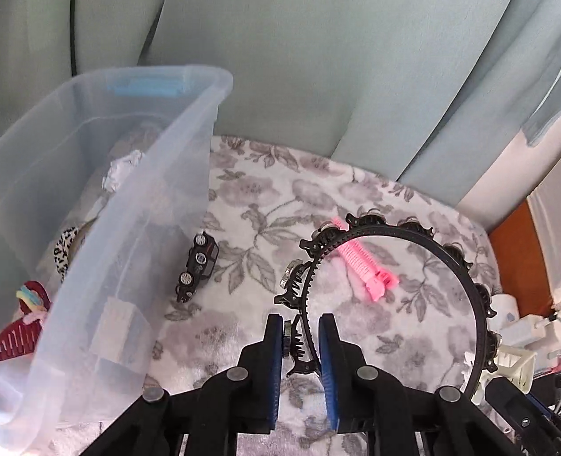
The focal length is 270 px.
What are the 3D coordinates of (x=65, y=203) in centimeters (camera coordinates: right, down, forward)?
(-24.5, -3.4, 23.8)

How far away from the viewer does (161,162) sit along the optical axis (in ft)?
0.433

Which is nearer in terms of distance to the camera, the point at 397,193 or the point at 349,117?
the point at 349,117

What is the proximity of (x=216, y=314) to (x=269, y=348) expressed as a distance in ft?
0.584

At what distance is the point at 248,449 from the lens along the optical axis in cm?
17.5

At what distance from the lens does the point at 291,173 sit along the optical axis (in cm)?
37.6

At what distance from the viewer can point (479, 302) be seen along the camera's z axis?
0.115 meters

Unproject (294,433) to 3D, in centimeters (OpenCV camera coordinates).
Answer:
(1.0, 18.0, 19.0)

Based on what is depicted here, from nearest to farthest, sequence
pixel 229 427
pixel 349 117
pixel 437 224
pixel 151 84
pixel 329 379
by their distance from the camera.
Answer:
pixel 229 427 < pixel 329 379 < pixel 151 84 < pixel 349 117 < pixel 437 224

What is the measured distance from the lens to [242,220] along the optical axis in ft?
1.079

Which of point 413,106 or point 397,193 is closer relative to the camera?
point 413,106

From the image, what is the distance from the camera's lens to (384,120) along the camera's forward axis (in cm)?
27.1

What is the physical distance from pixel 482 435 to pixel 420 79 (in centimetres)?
27.6

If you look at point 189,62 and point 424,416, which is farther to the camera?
point 189,62

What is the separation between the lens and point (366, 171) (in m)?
0.390

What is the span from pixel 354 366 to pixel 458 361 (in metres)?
0.275

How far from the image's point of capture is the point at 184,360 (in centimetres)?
21.9

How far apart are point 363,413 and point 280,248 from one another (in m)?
0.255

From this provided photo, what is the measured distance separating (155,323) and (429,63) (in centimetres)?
34.9

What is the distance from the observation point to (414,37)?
0.182 meters

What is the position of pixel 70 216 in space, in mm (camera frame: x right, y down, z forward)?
(-254, -20, 257)

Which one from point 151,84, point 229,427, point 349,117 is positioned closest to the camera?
point 229,427

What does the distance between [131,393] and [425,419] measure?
0.220m
